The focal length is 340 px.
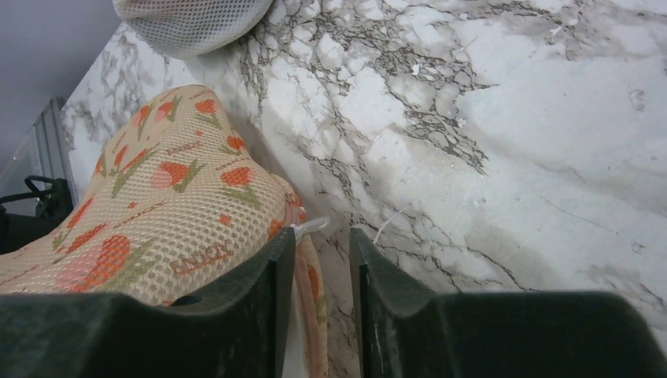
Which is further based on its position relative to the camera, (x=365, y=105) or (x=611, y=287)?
(x=365, y=105)

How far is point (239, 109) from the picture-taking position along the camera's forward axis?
0.332 meters

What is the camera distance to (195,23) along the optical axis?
30.4cm

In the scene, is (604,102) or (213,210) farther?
(604,102)

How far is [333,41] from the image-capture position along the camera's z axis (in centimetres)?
29.0

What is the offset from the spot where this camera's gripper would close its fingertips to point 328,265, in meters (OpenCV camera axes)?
(0.001, 0.035, 0.095)

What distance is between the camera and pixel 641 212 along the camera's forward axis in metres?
0.165

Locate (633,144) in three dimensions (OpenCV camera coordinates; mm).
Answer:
(152, -24, 172)

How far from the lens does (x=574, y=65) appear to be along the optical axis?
0.194m

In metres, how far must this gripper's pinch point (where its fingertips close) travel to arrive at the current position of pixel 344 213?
0.099

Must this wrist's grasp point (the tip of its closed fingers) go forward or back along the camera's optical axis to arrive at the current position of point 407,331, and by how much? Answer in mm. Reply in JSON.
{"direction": "back", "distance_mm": 103}

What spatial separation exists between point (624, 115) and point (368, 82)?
159 mm

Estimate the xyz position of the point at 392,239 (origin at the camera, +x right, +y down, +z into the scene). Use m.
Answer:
(0.037, 0.032, 0.225)

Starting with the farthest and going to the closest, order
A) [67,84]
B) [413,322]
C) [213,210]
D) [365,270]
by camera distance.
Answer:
[67,84] > [213,210] > [365,270] > [413,322]

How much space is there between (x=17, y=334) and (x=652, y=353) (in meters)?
0.059

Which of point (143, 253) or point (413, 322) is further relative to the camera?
point (143, 253)

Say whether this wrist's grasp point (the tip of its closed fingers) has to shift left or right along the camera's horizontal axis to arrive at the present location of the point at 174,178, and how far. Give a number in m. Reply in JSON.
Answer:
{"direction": "left", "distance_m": 0.084}

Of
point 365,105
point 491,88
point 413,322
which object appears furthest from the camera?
point 365,105

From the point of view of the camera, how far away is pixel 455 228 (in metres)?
0.207

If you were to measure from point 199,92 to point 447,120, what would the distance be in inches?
7.57

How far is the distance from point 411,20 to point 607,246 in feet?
0.645

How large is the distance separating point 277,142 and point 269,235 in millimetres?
156

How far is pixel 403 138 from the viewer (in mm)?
238

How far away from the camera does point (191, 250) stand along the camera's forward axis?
138 millimetres

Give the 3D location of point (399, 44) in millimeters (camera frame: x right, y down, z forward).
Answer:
(48, -111, 257)

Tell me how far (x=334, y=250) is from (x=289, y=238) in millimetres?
119

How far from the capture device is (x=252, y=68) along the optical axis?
33.6cm
